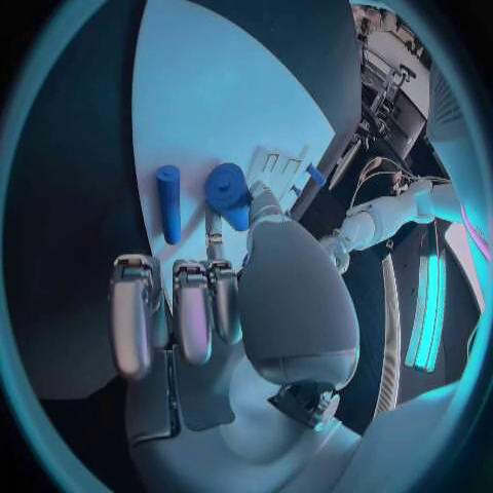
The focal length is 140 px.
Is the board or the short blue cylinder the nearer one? The board
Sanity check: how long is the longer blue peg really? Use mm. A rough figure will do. 47mm
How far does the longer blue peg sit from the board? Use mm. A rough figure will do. 67mm
